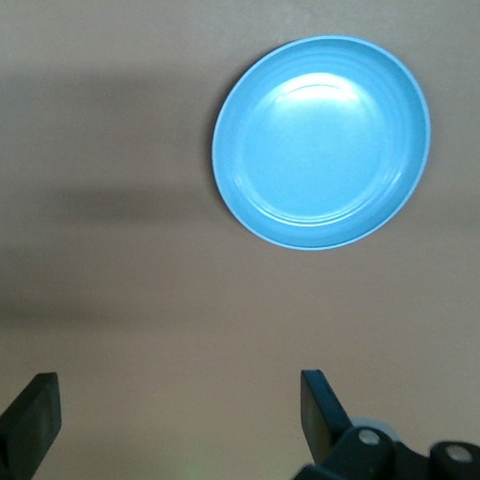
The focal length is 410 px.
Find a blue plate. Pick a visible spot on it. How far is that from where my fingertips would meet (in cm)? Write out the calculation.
Where the fingertips would meet: pixel (180, 376), depth: about 16.4 cm
Blue plate: pixel (322, 140), depth: about 39.0 cm
Forward = object depth - fingertip depth = 39.0 - 16.4 = 22.6 cm
Right of the fingertips: about 12.0 cm
Down from the fingertips: about -14.3 cm
Distance = sqrt(forward^2 + right^2 + down^2) = sqrt(22.6^2 + 12.0^2 + (-14.3)^2) = 29.3 cm
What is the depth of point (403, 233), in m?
0.429
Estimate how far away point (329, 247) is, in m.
0.410
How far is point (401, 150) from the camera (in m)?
0.387
